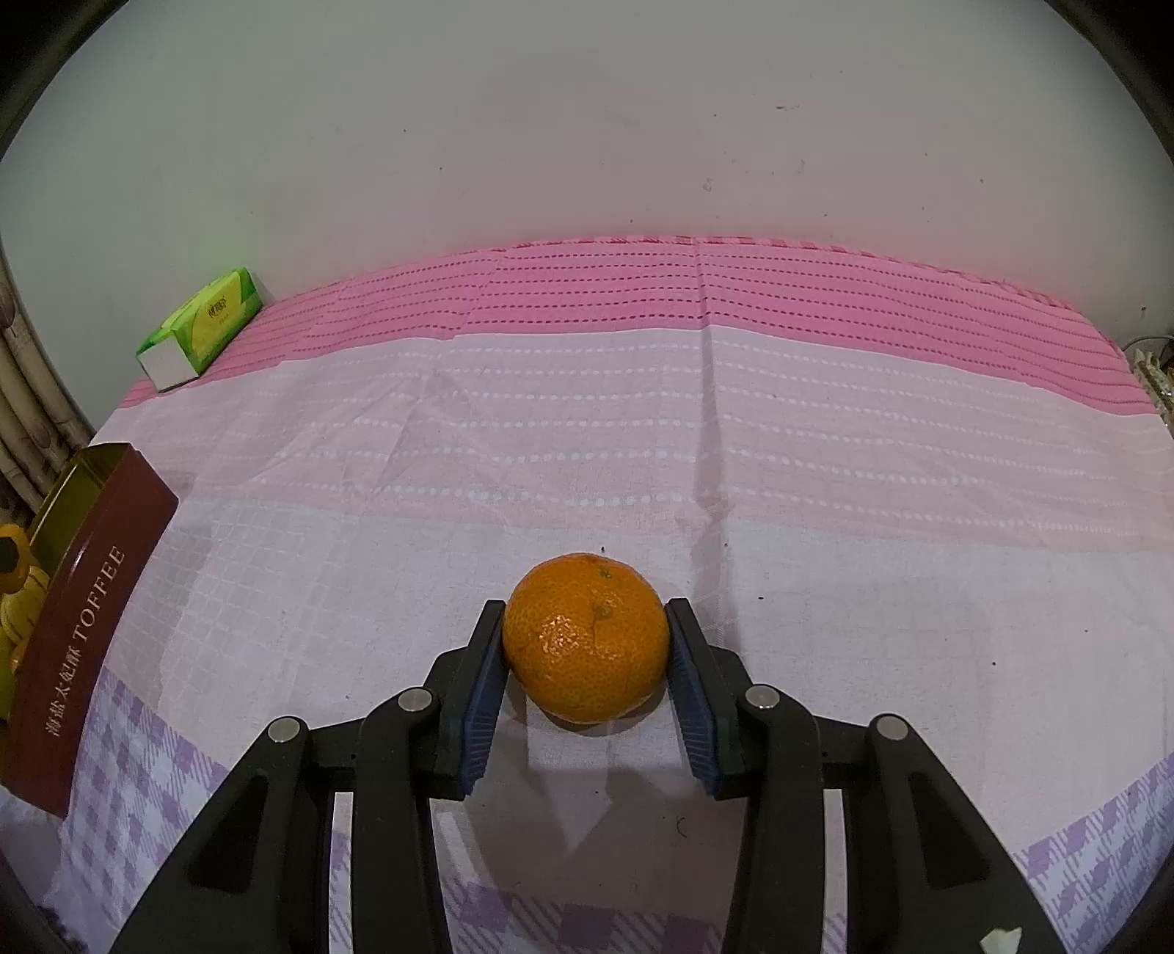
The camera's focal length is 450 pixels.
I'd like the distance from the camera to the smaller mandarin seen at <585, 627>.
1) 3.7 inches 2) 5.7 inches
1
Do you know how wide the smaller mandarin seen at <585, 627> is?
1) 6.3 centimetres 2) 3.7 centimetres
2
